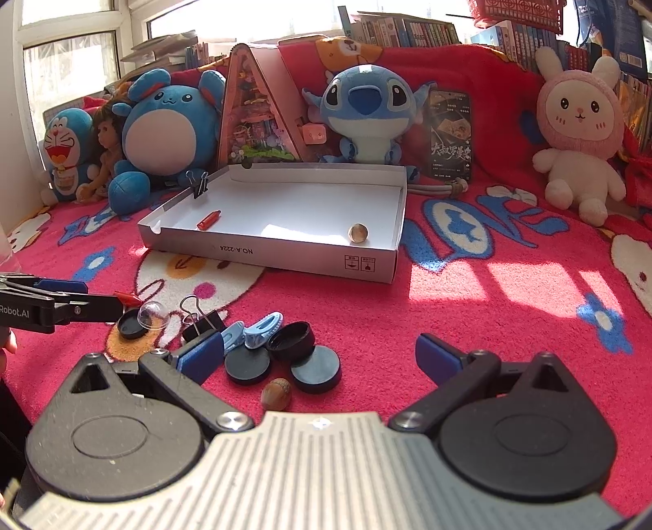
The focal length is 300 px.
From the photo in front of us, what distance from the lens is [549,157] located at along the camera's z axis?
37.9 centimetres

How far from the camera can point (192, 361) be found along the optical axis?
100mm

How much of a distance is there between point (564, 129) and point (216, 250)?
0.529 m

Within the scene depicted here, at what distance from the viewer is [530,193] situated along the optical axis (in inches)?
15.56

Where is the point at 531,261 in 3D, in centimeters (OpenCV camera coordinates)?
(22.4, 0.2, 27.1)

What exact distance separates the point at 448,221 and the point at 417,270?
0.353 ft

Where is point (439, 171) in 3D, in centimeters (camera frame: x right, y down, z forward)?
(19.9, -15.0, 47.6)

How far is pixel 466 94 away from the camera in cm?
43.1

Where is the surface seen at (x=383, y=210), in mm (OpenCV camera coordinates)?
(78, -64, 380)

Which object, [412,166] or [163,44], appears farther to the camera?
[163,44]

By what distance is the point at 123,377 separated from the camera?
74 millimetres

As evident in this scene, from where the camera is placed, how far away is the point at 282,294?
0.869 ft

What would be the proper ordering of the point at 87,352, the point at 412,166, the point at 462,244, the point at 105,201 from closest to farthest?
the point at 87,352 < the point at 462,244 < the point at 412,166 < the point at 105,201

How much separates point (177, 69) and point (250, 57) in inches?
10.43

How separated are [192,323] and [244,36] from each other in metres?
0.817

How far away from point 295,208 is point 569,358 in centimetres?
35.6

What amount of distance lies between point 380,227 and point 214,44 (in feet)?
1.817

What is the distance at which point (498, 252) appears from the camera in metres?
0.289

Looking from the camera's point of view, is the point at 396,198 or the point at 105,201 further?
the point at 105,201

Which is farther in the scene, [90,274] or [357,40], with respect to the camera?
[357,40]

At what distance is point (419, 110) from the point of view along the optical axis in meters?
0.442

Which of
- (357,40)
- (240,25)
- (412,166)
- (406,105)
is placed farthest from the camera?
(240,25)

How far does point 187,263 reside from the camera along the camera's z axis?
1.016 ft
